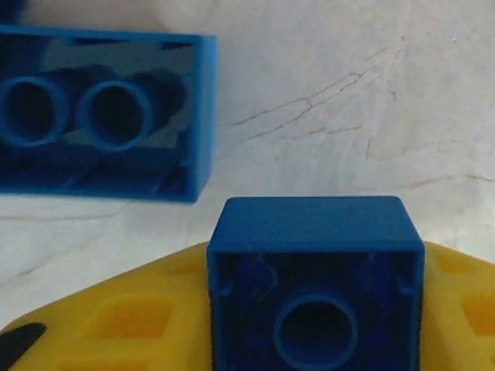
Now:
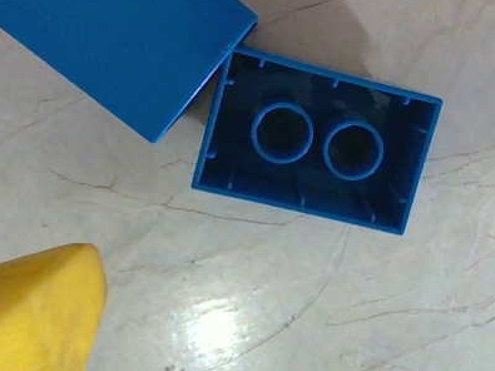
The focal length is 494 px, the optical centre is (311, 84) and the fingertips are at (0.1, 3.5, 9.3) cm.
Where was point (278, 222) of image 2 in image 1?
[106, 213]
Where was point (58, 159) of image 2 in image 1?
out of view
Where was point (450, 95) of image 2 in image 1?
[268, 34]
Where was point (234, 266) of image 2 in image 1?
[73, 269]
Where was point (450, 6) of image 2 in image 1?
out of view
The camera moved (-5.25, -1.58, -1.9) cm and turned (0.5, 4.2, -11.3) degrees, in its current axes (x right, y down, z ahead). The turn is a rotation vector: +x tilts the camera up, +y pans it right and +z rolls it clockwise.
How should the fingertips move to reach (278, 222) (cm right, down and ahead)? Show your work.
Same point in image 1: (106, 213)
Lens distortion: small
Without the rotation = (106, 213) rotated by (-0.5, -4.2, 11.3) degrees = (39, 174)
Disparity in x = 39 - 278 = -239 px
Pixels from centre = 39 - 311 = -272 px
Depth = (focal length * move right - pixels from centre * move ahead) / disparity = (494 * (-5.25) - (-272) * (-1.9)) / (-239) = (-2593.5 - 516.8) / (-239) = -3110.3 / (-239) = 13.0 cm
Right of the camera = (x - centre x) * depth / focal length = (278 - 311) * 13.0 / 494 = -0.9 cm
Down from the camera = (y - centre y) * depth / focal length = (222 - 84) * 13.0 / 494 = 3.6 cm
Offset = (right, down, depth) - fingertips = (-0.9, 3.6, 13.0) - (0.1, 3.5, 9.3) = (-1.0, 0.1, 3.7) cm
Would closing now pinch that exact spot? no
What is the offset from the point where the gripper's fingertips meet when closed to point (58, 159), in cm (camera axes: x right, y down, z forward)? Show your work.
Same point in image 1: out of view, so can't triangulate
Depth: about 12.2 cm
Right of the camera = (x - centre x) * depth / focal length = (58 - 311) * 12.2 / 494 = -6.2 cm
Down from the camera = (y - centre y) * depth / focal length = (159 - 84) * 12.2 / 494 = 1.9 cm
Offset = (right, down, depth) - fingertips = (-6.2, 1.9, 12.2) - (0.1, 3.5, 9.3) = (-6.3, -1.6, 2.9) cm
Would closing now pinch that exact spot? no
